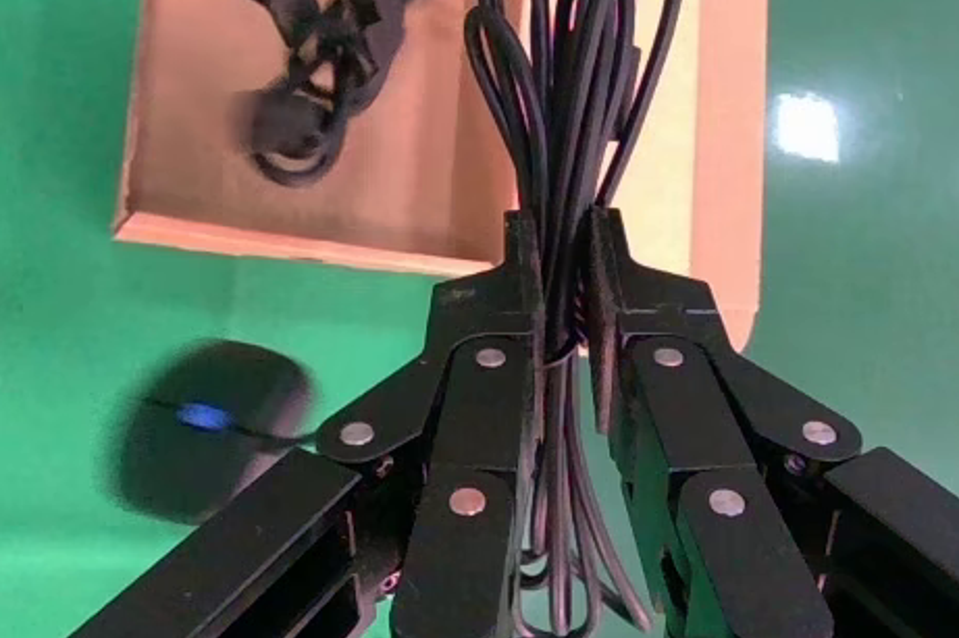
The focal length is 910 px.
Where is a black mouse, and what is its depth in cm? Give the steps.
Pixel: (221, 408)
Endpoints: (121, 496), (288, 358)
Span in pixels = sqrt((288 - 121)^2 + (496 - 358)^2) = 217 px
Real span: about 9.7 cm
Distance = focal length * real span / span in pixels = 910 * 9.7 / 217 = 40.7 cm
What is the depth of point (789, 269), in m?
1.29
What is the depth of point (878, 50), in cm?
142.9
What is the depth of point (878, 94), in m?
1.42
